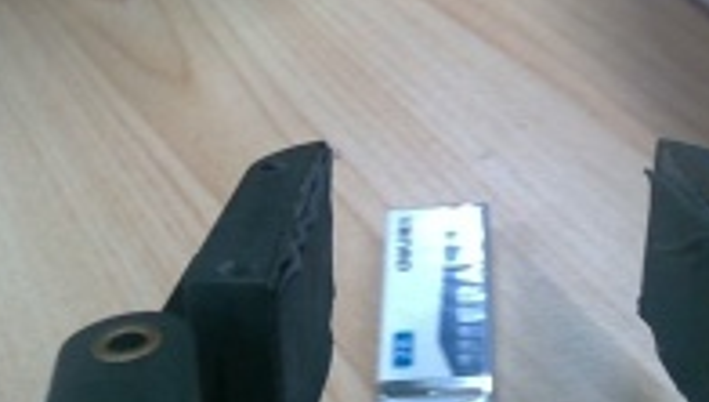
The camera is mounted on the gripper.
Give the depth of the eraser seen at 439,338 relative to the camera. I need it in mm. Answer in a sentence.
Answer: Relative to the camera, the eraser seen at 439,338 sits at a depth of 121 mm.
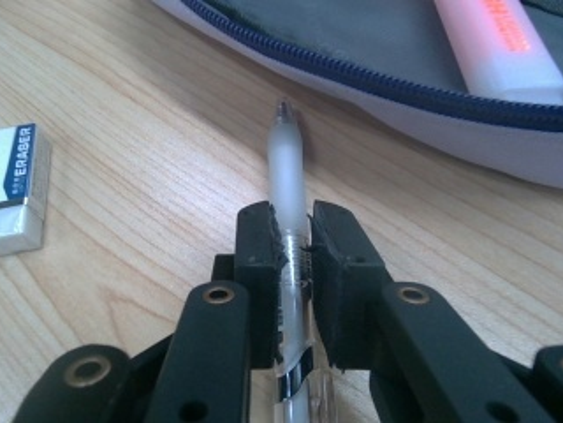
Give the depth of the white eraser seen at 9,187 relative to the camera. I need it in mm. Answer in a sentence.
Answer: Relative to the camera, the white eraser seen at 9,187 sits at a depth of 113 mm.
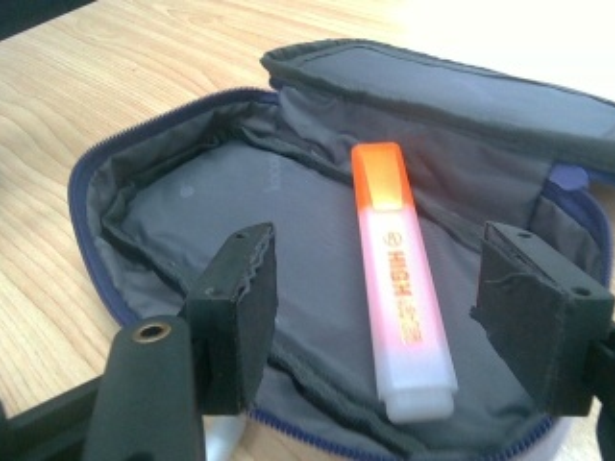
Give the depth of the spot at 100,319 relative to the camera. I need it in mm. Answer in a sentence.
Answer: Relative to the camera, the spot at 100,319 sits at a depth of 193 mm.
